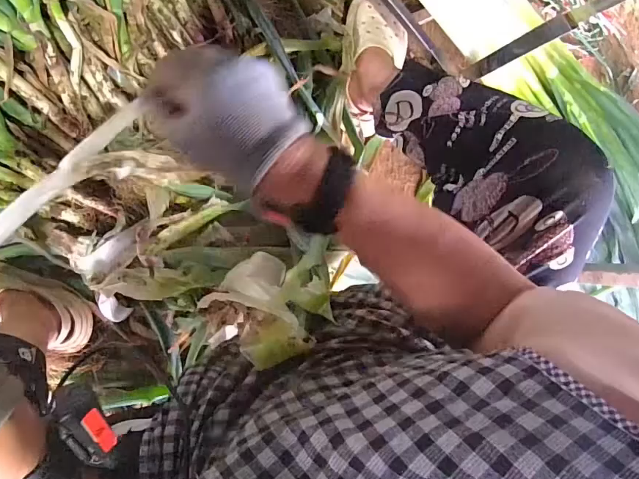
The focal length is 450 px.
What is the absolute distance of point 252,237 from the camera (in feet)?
1.931

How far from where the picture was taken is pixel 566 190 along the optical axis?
1.377ft

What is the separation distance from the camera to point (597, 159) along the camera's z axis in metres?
0.418

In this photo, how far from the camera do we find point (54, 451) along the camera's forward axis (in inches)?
9.11

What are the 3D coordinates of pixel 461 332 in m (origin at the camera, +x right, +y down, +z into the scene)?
(0.119, 0.072, 0.354)

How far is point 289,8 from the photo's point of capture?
30.54 inches

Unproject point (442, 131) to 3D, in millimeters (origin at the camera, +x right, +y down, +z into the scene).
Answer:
(166, -145, 572)

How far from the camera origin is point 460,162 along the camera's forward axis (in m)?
0.561

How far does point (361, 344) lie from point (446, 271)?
118mm

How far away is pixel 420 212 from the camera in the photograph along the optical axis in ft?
1.072

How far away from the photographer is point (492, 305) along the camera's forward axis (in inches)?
12.94

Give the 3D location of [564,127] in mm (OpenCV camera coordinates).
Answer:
(269, -130, 429)

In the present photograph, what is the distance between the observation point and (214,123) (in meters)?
0.280
